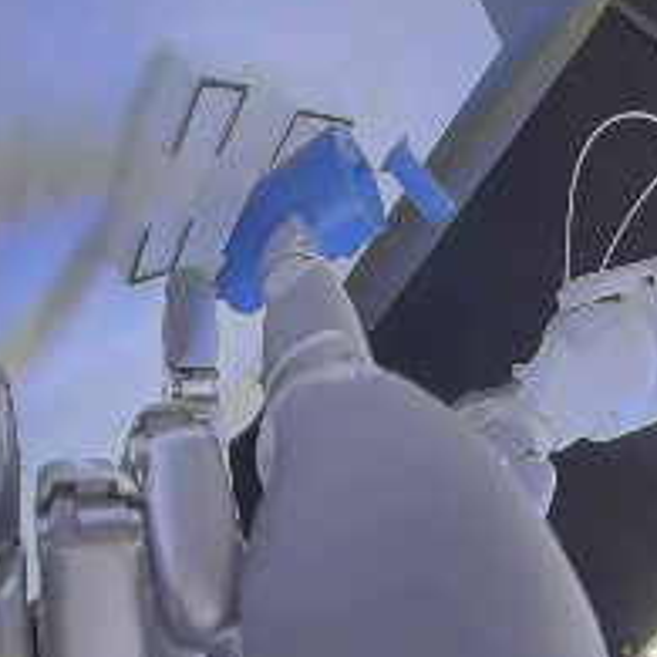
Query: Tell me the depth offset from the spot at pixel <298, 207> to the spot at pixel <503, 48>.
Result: Around 16.3 cm.
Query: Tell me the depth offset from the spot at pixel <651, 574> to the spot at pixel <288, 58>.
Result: Around -76.2 cm.
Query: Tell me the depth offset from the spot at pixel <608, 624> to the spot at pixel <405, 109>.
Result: Around -69.4 cm.
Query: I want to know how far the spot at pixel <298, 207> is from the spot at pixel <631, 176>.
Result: Around 68.2 cm.
